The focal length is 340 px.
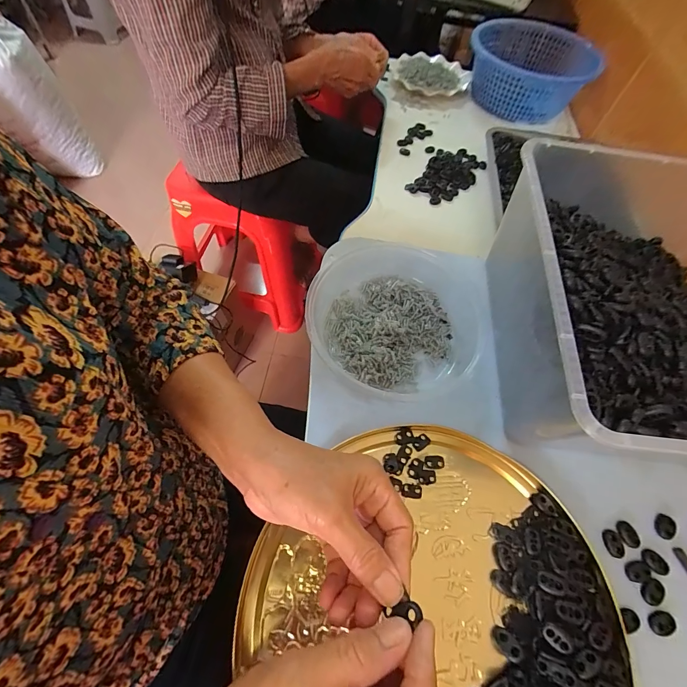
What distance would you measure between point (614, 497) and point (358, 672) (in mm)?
295

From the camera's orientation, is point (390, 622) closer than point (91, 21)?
Yes

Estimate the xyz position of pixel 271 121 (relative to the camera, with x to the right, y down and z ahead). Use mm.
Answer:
(-133, -408, 626)

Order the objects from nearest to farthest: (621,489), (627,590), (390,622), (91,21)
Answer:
(390,622)
(627,590)
(621,489)
(91,21)

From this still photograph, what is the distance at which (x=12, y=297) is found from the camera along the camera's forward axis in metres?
0.17

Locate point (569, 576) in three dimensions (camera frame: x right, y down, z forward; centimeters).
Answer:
(18.5, 19.0, 27.8)

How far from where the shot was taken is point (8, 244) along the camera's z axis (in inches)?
6.80

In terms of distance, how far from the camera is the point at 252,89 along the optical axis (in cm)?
58.2

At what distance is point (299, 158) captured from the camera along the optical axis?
73.8cm

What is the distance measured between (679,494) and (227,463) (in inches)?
16.64

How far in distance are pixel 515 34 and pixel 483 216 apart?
1.754 feet

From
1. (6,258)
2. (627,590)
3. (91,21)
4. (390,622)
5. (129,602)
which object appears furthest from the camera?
(91,21)

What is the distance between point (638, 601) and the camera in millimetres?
290

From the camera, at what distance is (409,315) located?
1.272 feet

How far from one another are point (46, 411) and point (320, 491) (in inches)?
6.00

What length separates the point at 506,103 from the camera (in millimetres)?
735

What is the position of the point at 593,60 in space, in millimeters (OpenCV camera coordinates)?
(476, -541, 647)

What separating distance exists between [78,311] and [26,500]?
103 millimetres

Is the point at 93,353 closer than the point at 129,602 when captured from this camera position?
Yes

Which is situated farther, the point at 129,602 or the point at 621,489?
the point at 621,489

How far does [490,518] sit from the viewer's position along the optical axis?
12.31 inches

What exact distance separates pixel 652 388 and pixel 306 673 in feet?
0.96

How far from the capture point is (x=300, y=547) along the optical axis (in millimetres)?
291
